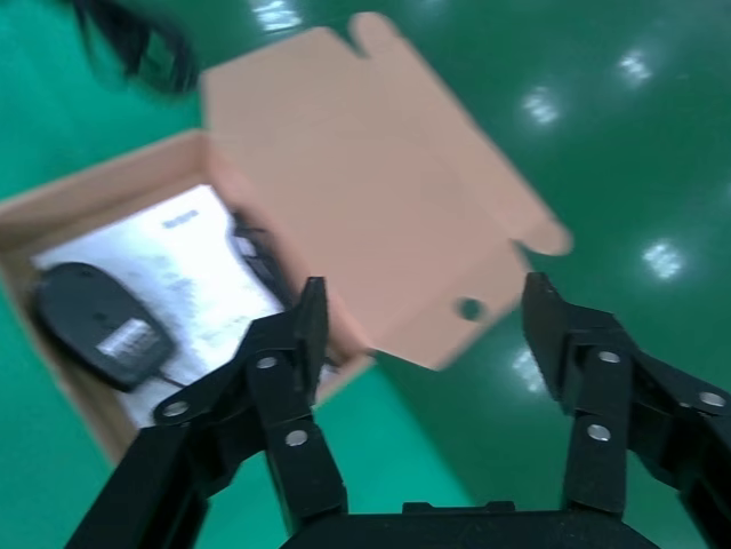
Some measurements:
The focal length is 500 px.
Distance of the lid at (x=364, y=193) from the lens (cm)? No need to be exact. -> The camera is 45 cm from the lid at (x=364, y=193).
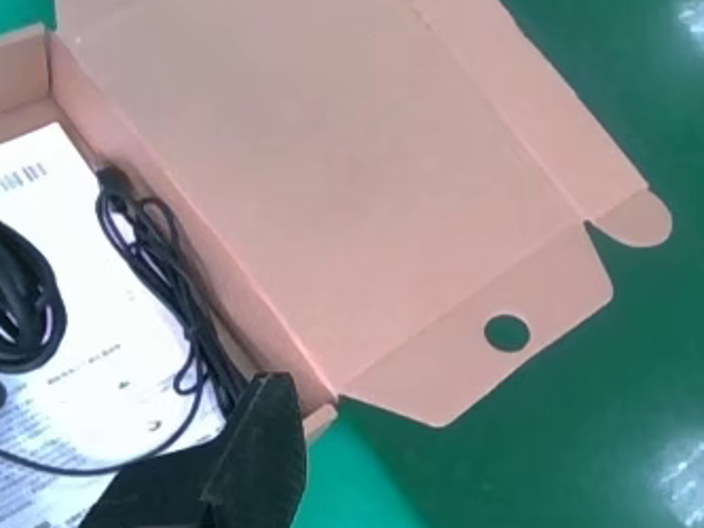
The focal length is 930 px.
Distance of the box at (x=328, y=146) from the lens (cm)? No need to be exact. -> The camera is 50 cm from the box at (x=328, y=146).
